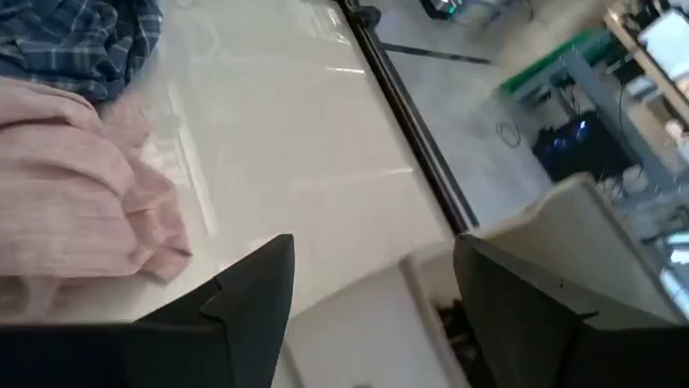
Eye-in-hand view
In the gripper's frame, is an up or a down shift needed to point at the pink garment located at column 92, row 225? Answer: Down
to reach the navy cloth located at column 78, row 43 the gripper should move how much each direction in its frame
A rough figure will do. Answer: 10 in left / 3 in up / 9 in forward
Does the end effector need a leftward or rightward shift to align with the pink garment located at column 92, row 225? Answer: Left
